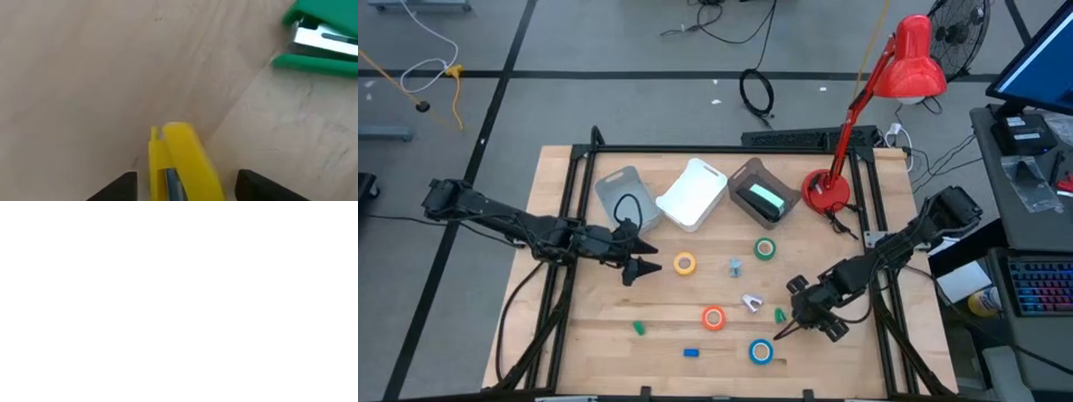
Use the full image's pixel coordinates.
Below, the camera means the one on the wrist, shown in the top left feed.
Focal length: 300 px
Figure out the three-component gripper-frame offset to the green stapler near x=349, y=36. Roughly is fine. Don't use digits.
Five centimetres to the right; five centimetres up; zero centimetres back
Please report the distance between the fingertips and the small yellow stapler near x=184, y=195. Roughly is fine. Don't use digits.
One centimetre
